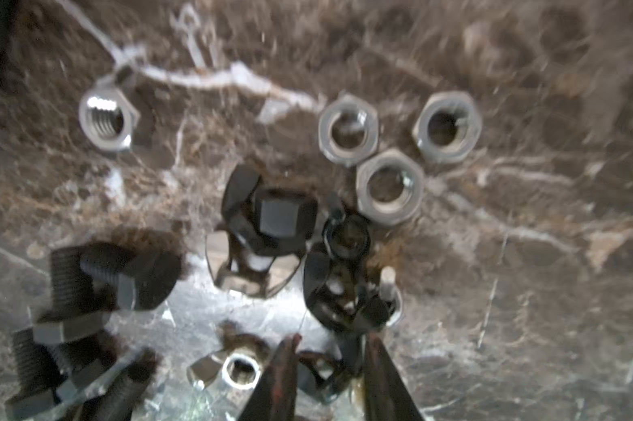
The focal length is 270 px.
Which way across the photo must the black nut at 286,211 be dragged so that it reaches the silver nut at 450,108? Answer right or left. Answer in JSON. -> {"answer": "right"}
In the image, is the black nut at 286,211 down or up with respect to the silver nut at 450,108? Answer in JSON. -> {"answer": "down"}
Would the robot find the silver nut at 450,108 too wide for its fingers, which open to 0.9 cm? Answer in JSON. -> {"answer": true}
